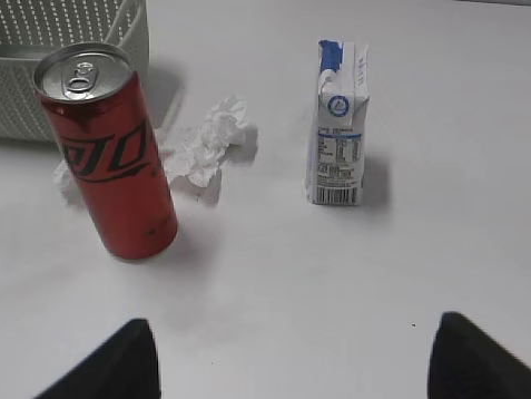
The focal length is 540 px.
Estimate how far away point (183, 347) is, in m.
0.35
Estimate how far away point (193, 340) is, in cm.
35.2
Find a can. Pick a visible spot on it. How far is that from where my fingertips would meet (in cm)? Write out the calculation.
Where the fingertips would meet: at (297, 361), depth ~ 12.1 cm
Can: at (89, 89), depth ~ 29.2 cm
Ahead = object depth - fingertip depth = 29.2 - 12.1 = 17.1 cm
Right of the fingertips ~ -11.2 cm
Down from the fingertips ~ -10.9 cm
Total distance = sqrt(ahead**2 + right**2 + down**2) = sqrt(17.1**2 + (-11.2)**2 + (-10.9)**2) = 23.2 cm
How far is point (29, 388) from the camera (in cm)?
33.0
